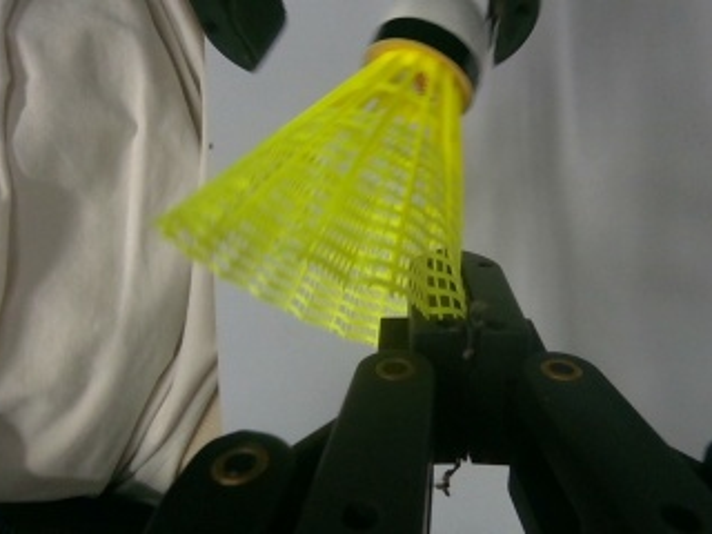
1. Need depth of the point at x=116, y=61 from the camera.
10.0 inches.
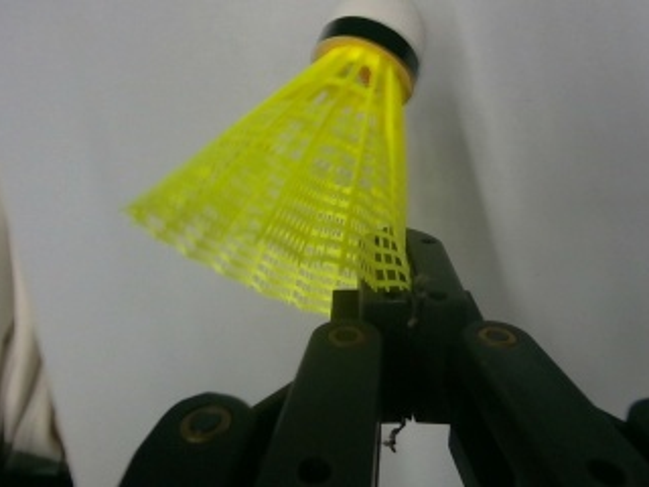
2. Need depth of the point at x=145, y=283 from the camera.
7.2 inches.
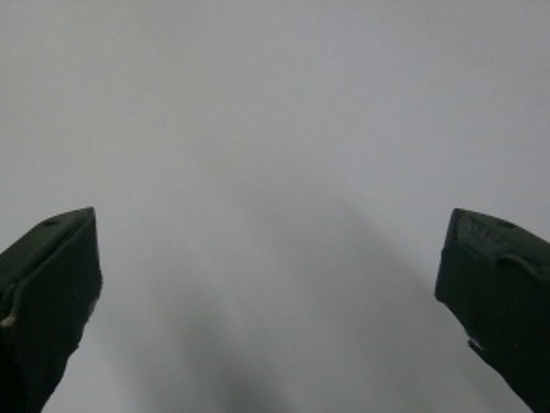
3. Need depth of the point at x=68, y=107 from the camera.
8.4 inches.
